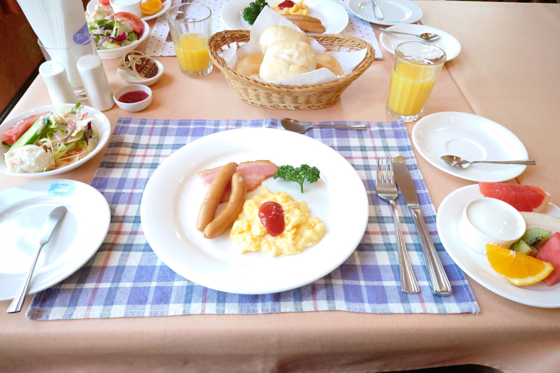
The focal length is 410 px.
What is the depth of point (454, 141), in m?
0.582
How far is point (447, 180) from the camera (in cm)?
53.1
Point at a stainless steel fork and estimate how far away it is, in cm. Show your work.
Pixel: (389, 197)
Endpoints: (381, 158), (411, 292)
Apparent span = √((411 - 381)² + (292 - 158)²) = 137 px
Real span ≈ 16.8 cm
Depth = focal length · real span / apparent span = 410 · 16.8 / 137 = 50.3 cm
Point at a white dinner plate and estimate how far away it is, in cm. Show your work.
Pixel: (222, 252)
Endpoints: (141, 217), (368, 207)
Apparent span = √((368 - 141)² + (217 - 207)²) = 227 px
Real span ≈ 25.8 cm
Depth = focal length · real span / apparent span = 410 · 25.8 / 227 = 46.6 cm
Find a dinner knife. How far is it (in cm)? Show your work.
Pixel: (421, 229)
Endpoints: (396, 156), (444, 295)
Apparent span = √((444 - 396)² + (295 - 156)²) = 147 px
Real span ≈ 16.3 cm
Depth = focal length · real span / apparent span = 410 · 16.3 / 147 = 45.5 cm
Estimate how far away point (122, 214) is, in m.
0.471
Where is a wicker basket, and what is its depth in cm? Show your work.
Pixel: (289, 92)
Endpoints: (214, 63), (360, 74)
Apparent span = √((360 - 214)² + (74 - 63)²) = 146 px
Real span ≈ 22.4 cm
Depth = focal length · real span / apparent span = 410 · 22.4 / 146 = 62.9 cm
